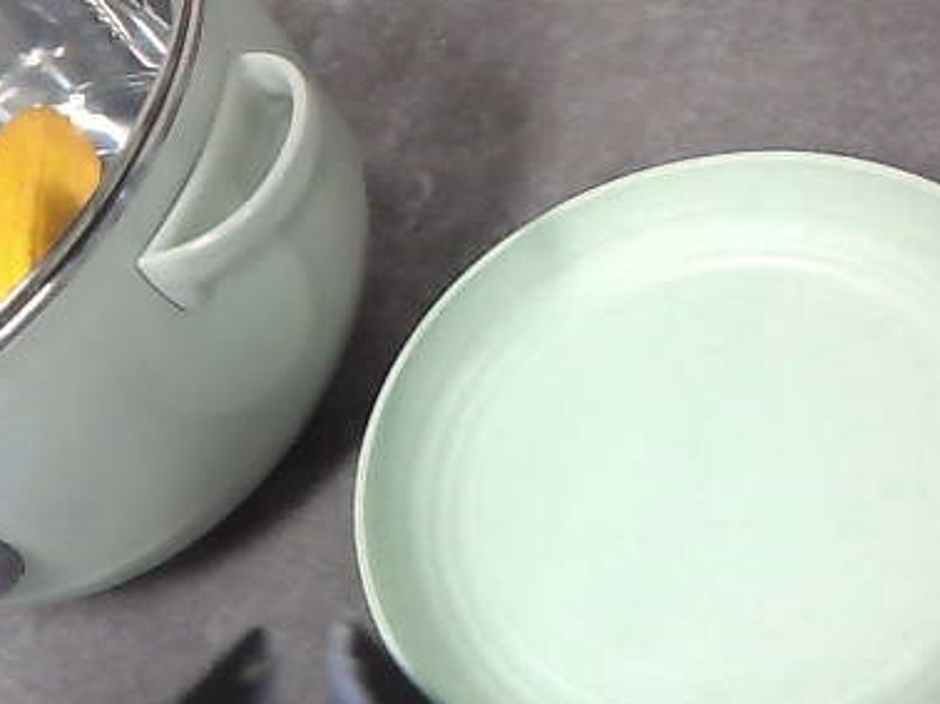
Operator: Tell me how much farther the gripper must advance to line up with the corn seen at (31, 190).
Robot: 0.280 meters
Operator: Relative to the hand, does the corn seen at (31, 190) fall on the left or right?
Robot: Left
